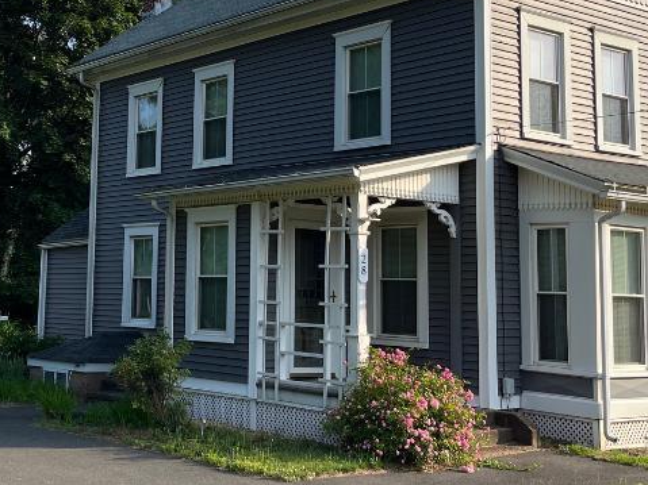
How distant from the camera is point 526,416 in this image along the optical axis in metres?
13.7

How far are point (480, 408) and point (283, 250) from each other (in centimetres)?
341

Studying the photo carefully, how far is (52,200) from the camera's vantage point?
3073cm

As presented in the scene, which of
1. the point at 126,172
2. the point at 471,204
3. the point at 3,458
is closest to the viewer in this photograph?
the point at 3,458

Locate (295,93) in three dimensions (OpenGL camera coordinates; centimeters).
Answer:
(-45, 233, -1572)

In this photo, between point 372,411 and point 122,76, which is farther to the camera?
point 122,76

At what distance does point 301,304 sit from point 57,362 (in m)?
4.76

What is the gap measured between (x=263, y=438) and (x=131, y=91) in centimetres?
852

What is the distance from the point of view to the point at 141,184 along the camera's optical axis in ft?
60.8

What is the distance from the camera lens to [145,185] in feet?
60.4

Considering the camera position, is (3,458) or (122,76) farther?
(122,76)

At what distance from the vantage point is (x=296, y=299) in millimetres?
15383

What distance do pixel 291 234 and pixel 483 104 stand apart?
3292 mm

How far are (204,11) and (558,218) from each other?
808 centimetres

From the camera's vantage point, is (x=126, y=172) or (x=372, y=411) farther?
(x=126, y=172)

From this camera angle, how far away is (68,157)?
101 feet

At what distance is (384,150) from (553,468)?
15.9ft

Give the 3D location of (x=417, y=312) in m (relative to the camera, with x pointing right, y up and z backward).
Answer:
(1.25, -0.95, -14.34)

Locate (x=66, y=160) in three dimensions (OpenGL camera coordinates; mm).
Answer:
(-8051, 2574, -30771)

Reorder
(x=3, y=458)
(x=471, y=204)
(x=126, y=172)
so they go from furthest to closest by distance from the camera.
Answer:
(x=126, y=172) → (x=471, y=204) → (x=3, y=458)

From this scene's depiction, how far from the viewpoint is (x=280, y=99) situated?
16.0 m

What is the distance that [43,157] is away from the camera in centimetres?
3076

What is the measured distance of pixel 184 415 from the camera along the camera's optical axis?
13841mm
